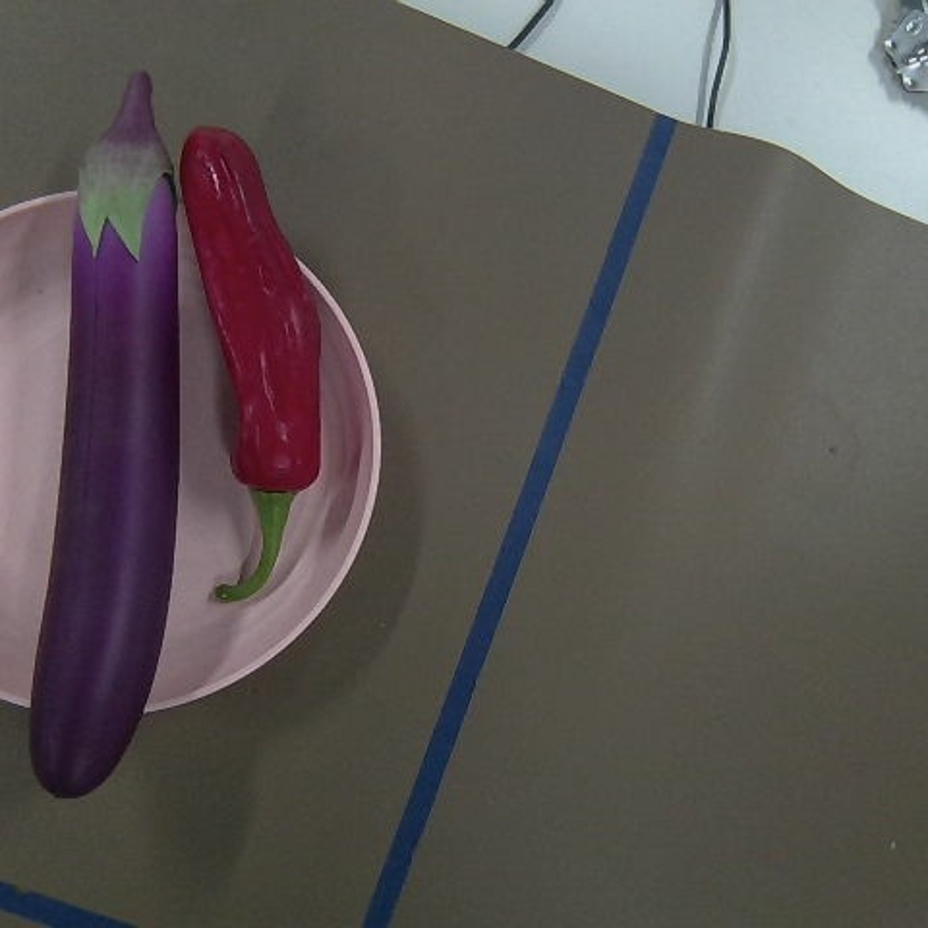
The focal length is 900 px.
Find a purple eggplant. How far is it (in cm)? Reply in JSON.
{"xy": [109, 580], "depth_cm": 30.7}
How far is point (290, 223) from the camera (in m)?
0.383
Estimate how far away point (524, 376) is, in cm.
38.7
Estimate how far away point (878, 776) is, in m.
0.388
